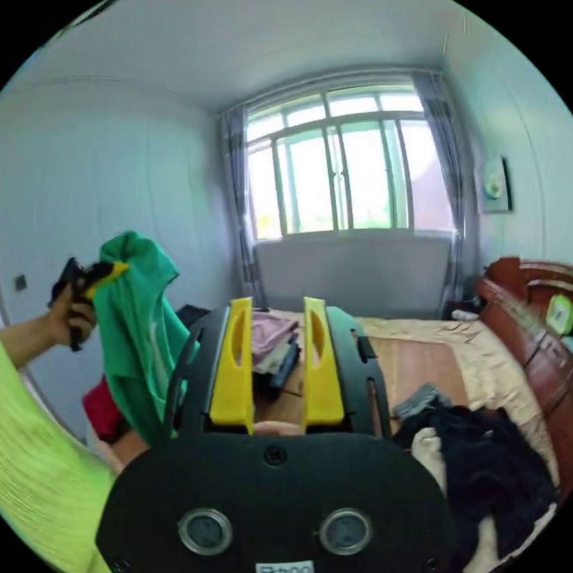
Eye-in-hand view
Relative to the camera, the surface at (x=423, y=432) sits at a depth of 0.45 meters.
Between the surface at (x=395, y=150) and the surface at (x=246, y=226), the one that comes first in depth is the surface at (x=395, y=150).
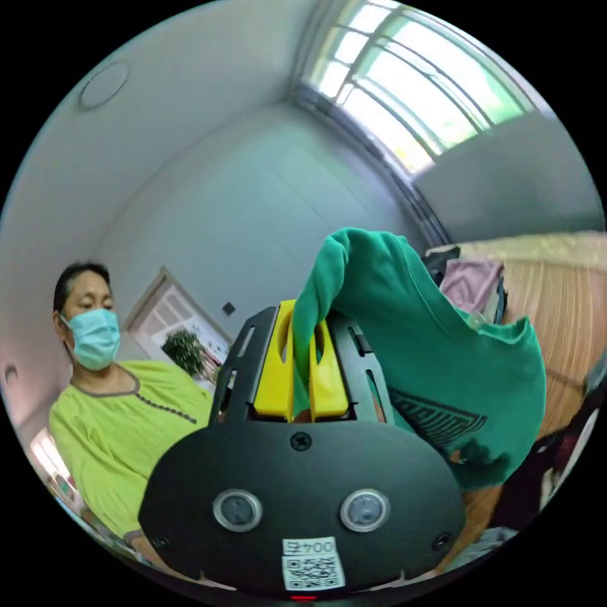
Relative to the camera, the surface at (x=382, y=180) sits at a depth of 1.65 meters.
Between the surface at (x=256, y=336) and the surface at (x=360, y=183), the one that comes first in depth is the surface at (x=256, y=336).
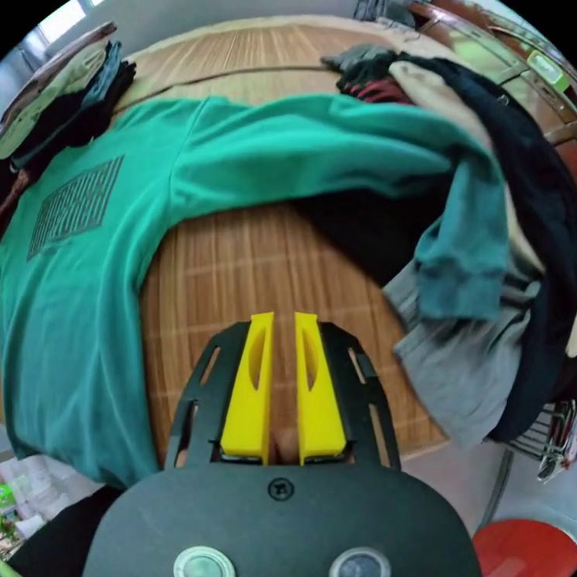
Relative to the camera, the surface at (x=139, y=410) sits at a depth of 0.17 meters.
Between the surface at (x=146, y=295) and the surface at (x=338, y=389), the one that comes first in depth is the surface at (x=338, y=389).
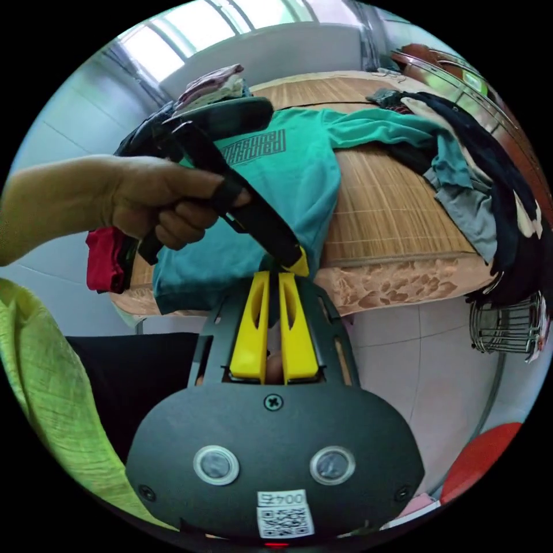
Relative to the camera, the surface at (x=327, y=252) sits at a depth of 0.27 meters.
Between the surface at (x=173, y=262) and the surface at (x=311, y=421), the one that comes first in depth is the surface at (x=311, y=421).
